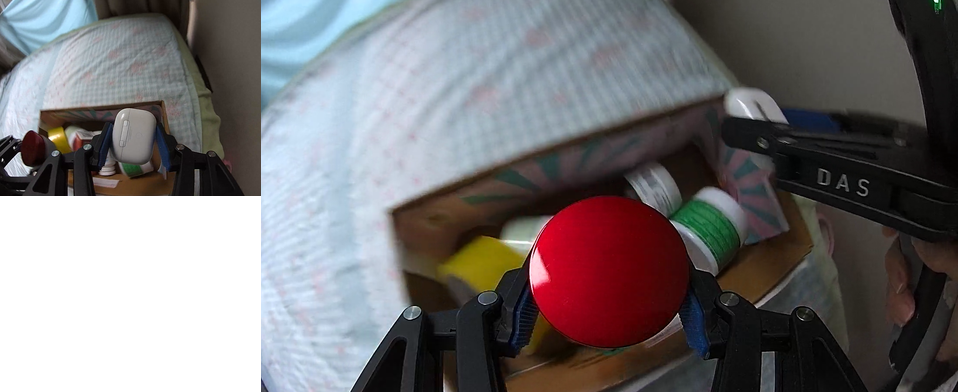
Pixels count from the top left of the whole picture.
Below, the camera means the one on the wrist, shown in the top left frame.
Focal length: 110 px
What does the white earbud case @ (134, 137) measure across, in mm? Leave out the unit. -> 43
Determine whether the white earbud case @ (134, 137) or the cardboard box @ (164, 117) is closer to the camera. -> white earbud case
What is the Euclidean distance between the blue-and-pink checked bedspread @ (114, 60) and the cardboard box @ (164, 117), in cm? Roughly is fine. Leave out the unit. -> 27
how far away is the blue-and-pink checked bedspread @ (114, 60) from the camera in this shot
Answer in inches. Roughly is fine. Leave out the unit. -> 14
